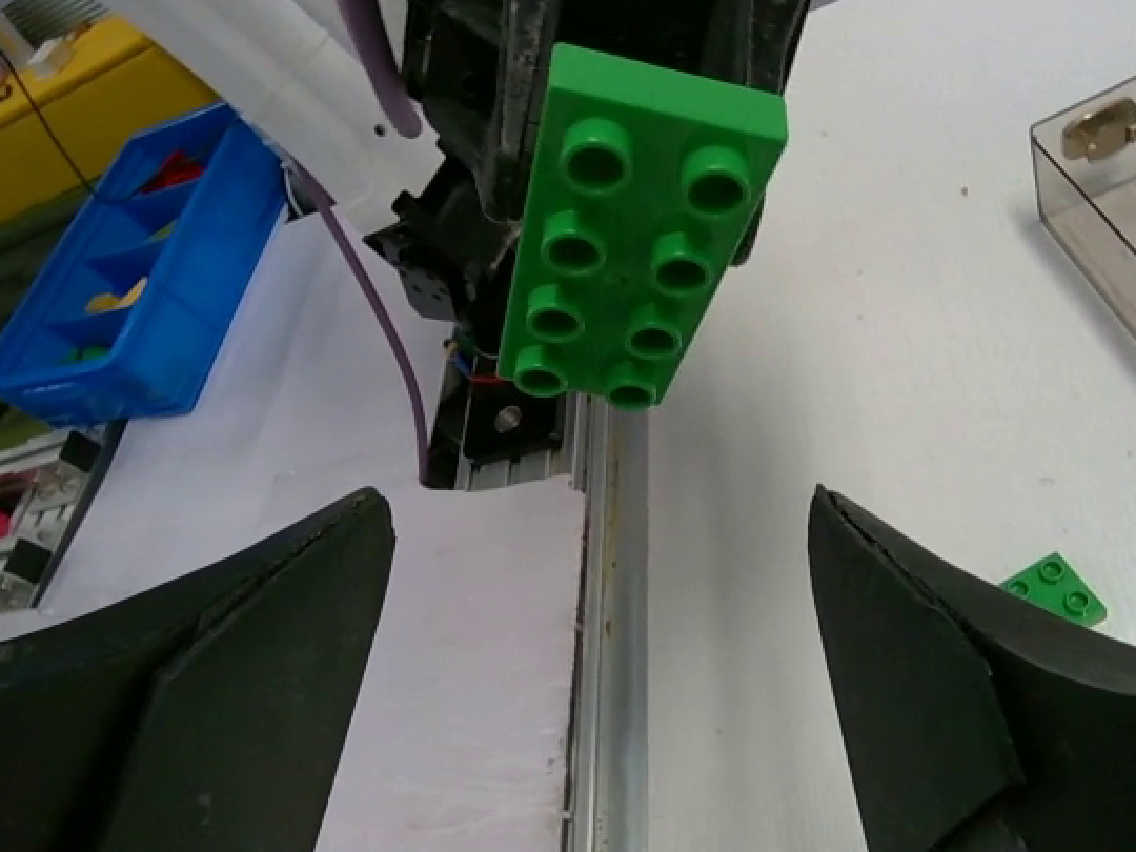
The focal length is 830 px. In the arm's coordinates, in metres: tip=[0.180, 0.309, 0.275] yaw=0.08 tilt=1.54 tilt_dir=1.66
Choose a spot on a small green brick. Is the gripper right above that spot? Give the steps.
Small green brick: pixel (655, 158)
Going straight down, the gripper lands at: (864, 810)
Gap right in the picture ≈ 0.033 m (as if seen from straight overhead; perspective puts the point's pixel left of the landing spot)
Gap up in the picture ≈ 0.015 m
Picture right, in the arm's axes = (cos(yaw), sin(yaw)) = (cos(0.08), sin(0.08)) = (0.997, 0.080)
Picture up, in the arm's axes = (-sin(yaw), cos(yaw)) = (-0.080, 0.997)
Move = gap right × picture right + gap up × picture up = 0.033 × (0.997, 0.080) + 0.015 × (-0.080, 0.997) = (0.032, 0.018) m
New position = tip + move = (0.180, 0.309) + (0.032, 0.018) = (0.212, 0.327) m
Distance to move = √(0.032² + 0.018²) = 0.037 m
Lined up (within 0.02 m)? 0.037 ≥ 0.02, so no
